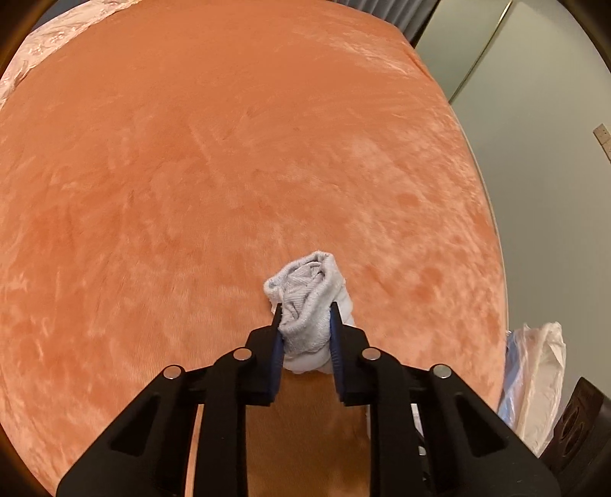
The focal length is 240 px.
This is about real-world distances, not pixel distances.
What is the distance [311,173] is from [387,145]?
112 mm

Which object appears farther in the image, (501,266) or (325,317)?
(501,266)

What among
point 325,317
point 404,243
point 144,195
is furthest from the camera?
point 404,243

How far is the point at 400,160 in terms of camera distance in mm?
237

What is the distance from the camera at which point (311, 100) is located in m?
0.241

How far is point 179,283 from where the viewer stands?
141mm

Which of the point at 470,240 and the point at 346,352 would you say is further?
the point at 470,240

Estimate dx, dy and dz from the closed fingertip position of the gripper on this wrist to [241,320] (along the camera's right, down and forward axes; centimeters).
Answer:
(-4.2, 1.2, 1.3)

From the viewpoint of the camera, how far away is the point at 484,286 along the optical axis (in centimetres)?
21.0

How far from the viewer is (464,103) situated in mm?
1219

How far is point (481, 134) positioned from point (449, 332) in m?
1.588

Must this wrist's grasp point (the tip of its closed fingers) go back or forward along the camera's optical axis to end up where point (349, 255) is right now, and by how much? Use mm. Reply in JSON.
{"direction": "forward", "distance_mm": 49}

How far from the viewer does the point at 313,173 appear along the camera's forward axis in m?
0.199

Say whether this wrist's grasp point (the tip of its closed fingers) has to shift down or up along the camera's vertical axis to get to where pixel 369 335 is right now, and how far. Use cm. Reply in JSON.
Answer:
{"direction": "down", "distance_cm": 2.9}

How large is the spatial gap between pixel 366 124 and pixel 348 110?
0.029 metres

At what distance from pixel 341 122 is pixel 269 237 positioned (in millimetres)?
164

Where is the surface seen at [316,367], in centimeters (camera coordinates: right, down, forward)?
(0.5, 6.3, 11.3)

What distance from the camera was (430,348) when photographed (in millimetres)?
167

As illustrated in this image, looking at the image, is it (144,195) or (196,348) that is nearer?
(196,348)

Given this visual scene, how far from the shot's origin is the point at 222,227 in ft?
0.536

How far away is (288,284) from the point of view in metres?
0.123

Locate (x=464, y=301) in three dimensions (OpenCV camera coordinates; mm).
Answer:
(160, 53, 194)

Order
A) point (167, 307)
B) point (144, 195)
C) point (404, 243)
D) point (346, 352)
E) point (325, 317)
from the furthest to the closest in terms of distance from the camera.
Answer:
point (404, 243), point (144, 195), point (167, 307), point (325, 317), point (346, 352)

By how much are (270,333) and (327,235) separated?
10.3 centimetres

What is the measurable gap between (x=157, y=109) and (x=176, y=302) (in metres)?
0.209

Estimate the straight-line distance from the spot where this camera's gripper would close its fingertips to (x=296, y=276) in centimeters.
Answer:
2.2

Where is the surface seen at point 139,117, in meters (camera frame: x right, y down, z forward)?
(-0.182, -0.142, 0.177)
